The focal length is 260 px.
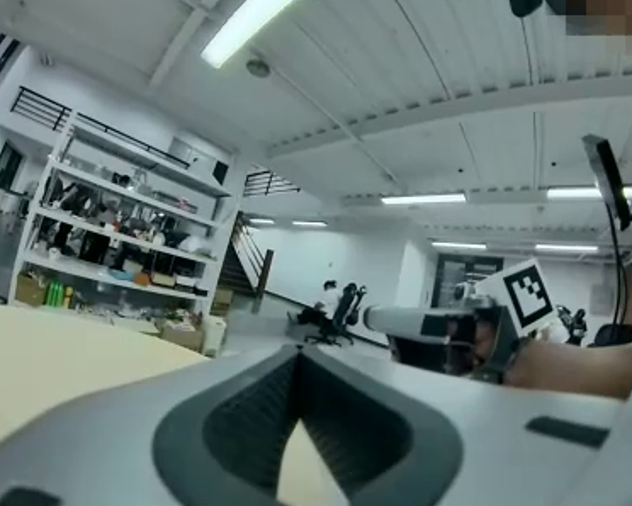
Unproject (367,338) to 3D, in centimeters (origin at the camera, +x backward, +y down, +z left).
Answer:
(-548.5, 187.9, -112.6)

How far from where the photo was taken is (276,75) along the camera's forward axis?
216.2cm

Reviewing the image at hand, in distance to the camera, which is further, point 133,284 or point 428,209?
point 428,209

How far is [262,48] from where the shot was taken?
1.831 meters

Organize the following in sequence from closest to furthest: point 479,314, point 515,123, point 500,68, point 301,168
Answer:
point 479,314 → point 500,68 → point 515,123 → point 301,168

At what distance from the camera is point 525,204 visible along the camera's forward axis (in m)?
3.100

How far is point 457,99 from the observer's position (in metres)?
1.925

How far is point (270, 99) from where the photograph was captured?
8.436ft

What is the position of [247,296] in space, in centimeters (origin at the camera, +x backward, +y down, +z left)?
(-638.9, 112.4, 173.8)

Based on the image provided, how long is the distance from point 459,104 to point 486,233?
4.000 metres

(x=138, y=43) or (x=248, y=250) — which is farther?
(x=248, y=250)

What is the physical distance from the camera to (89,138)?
189.5cm

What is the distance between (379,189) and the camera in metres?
4.478

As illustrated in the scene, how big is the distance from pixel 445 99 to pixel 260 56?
176.2 cm

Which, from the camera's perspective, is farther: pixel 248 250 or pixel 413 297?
pixel 248 250

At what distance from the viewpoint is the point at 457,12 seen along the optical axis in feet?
3.776

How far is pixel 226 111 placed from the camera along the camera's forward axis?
9.677 ft

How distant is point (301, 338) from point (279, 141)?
3.368 m

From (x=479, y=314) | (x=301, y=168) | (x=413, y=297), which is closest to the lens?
(x=479, y=314)

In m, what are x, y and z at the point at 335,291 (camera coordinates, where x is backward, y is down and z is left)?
(-4.449, 0.667, -0.339)

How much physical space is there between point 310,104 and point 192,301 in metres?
2.819

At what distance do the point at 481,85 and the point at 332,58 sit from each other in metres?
1.323

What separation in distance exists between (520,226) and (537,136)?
124.78 inches
